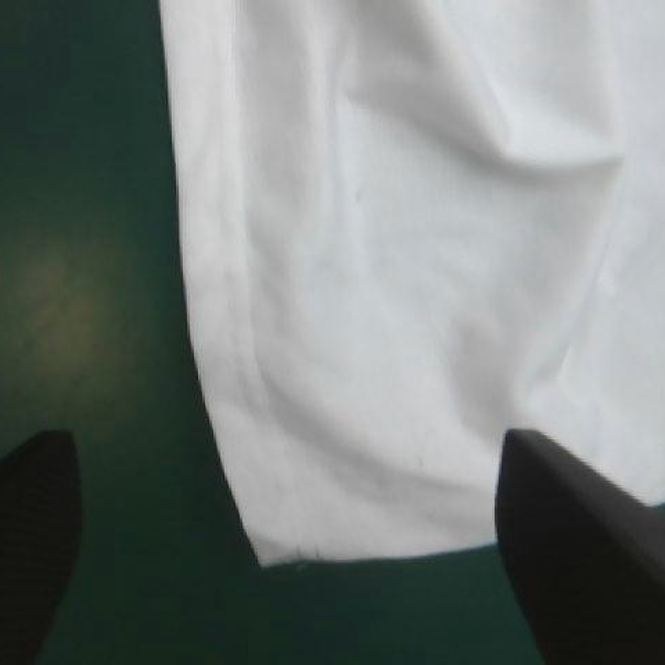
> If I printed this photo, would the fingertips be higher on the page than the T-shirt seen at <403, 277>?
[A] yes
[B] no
B
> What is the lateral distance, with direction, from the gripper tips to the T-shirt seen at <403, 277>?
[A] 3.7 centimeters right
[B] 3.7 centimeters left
A
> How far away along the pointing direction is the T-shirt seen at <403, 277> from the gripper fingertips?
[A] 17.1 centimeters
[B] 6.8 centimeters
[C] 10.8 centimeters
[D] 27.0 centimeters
C
